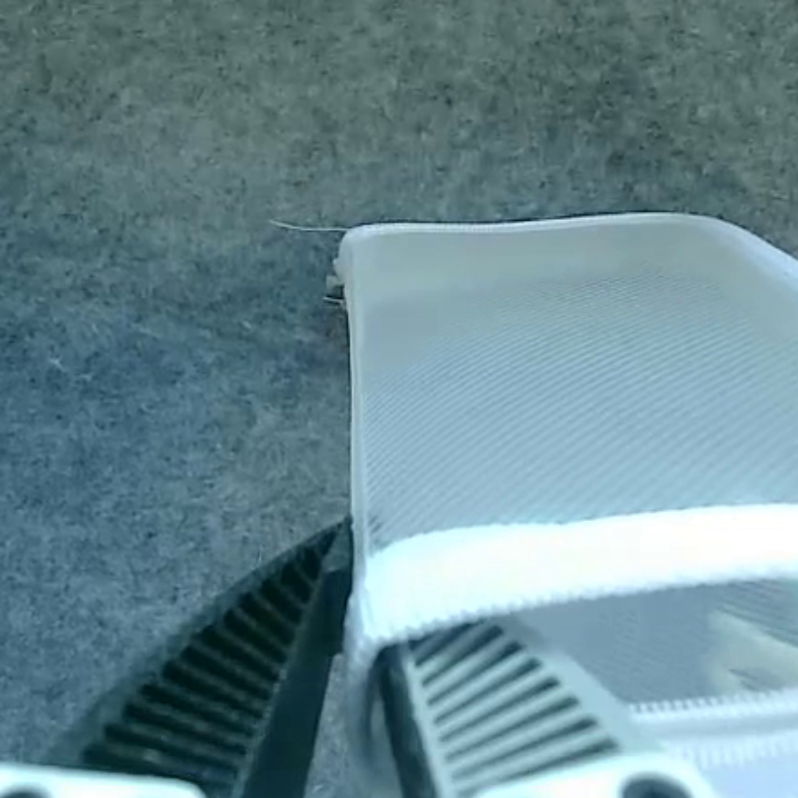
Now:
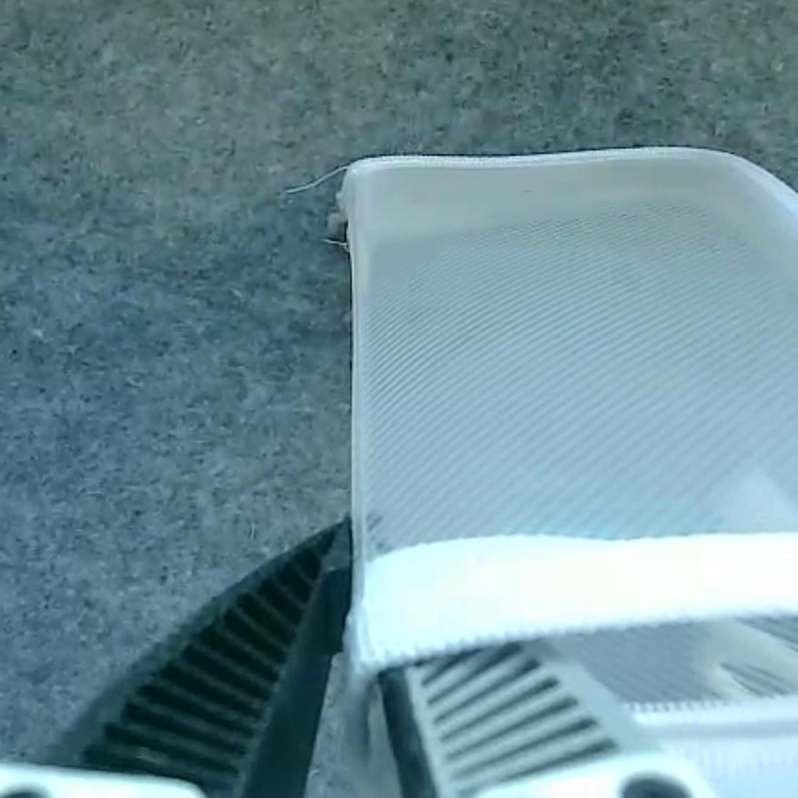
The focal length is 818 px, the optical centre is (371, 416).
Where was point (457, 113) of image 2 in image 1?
[457, 154]
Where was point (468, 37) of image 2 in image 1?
[467, 82]
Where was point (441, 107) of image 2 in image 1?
[441, 149]
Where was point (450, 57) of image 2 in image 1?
[450, 101]
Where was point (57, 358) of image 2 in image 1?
[73, 386]
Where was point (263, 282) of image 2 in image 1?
[272, 313]
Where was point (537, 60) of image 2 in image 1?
[533, 105]
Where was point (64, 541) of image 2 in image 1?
[78, 562]
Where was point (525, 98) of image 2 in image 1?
[521, 141]
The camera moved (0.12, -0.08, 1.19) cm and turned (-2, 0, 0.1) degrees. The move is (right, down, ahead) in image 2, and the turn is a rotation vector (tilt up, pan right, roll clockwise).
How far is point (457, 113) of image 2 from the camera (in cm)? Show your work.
Same point in image 1: (457, 154)
Lens distortion: small
Corrected for the turn = (457, 154) rotated by (2, 0, -0.1) degrees = (458, 122)
Shift in y = 122 − 113 = 9 px, too small to triangulate
Depth ≈ 29.6 cm
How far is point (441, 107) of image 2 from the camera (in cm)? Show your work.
Same point in image 1: (441, 149)
Lens distortion: small
Corrected for the turn = (441, 149) rotated by (2, 0, -0.1) degrees = (441, 117)
Shift in y = 117 − 107 = 10 px
Pixels from centre = 117 − 416 = -299 px
Depth = (focal length × move down − pixels from centre × move ahead) / shift = (818 × (-0.08) − (-299) × 1.19) / 10 = (-65.44 − (-355.81)) / 10 = 290.37 / 10 = 29.0 cm
